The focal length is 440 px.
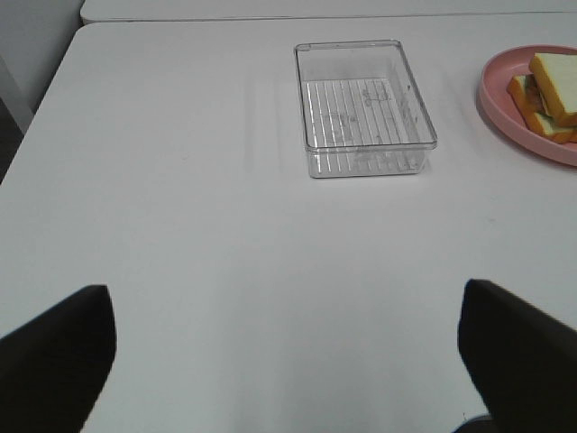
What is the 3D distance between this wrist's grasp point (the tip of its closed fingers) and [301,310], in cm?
26.2

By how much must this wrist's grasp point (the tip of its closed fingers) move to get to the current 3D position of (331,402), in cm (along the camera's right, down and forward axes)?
(3.3, 11.9, 20.7)

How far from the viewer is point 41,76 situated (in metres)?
0.60

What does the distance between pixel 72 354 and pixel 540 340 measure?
9.8cm

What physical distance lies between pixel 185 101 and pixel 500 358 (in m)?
0.51

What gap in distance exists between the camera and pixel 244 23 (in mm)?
676

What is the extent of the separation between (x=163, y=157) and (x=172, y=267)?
0.14 meters

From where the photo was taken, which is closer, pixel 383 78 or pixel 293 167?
pixel 293 167

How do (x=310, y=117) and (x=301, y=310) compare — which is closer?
(x=301, y=310)

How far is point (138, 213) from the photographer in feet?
1.45

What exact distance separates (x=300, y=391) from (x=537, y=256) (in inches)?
9.83

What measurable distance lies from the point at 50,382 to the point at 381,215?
37.9 centimetres

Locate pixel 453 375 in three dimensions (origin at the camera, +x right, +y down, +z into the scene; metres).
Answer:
(0.126, 0.136, 0.341)

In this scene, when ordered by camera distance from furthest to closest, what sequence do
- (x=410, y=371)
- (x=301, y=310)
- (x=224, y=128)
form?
(x=224, y=128) > (x=301, y=310) > (x=410, y=371)

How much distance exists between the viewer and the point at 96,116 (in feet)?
1.76

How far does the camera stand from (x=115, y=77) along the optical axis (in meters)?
0.59

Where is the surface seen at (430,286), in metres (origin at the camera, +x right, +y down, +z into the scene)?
(0.126, 0.078, 0.390)

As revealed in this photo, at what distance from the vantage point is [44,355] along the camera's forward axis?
88mm

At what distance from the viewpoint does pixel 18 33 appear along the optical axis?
546 millimetres

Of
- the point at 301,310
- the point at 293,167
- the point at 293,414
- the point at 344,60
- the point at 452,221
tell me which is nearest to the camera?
the point at 293,414

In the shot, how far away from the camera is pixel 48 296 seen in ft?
1.26

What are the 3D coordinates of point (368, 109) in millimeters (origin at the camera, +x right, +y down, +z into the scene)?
(100, -107, 547)

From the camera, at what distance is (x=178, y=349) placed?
1.161ft

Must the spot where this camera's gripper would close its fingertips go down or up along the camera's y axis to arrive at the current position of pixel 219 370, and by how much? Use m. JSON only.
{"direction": "down", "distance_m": 0.101}

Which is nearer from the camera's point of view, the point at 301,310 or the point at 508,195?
the point at 301,310

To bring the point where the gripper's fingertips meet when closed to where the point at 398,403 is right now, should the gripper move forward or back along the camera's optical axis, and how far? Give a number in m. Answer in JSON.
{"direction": "forward", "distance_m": 0.207}

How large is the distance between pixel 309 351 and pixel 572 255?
25.9 cm
